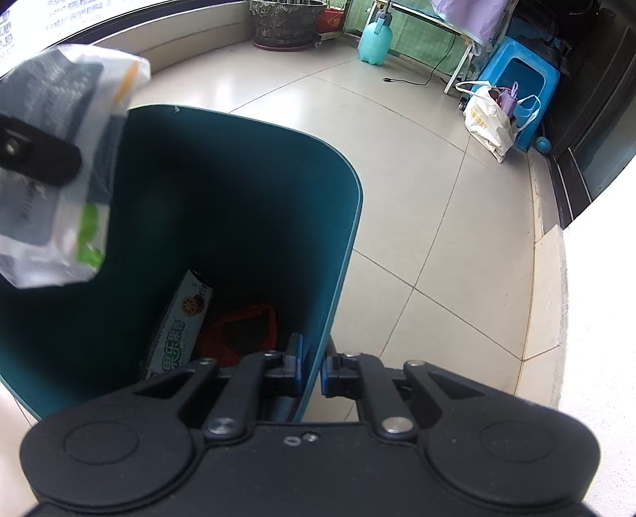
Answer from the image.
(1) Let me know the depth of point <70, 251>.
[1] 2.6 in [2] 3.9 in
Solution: 2
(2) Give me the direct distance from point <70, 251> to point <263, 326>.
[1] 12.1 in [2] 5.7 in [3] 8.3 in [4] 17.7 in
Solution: 1
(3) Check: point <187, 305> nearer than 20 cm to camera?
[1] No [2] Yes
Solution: 1
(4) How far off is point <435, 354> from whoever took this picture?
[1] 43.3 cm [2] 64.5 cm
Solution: 1
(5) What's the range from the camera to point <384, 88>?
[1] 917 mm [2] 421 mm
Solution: 1
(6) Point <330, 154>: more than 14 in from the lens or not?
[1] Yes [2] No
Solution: 2
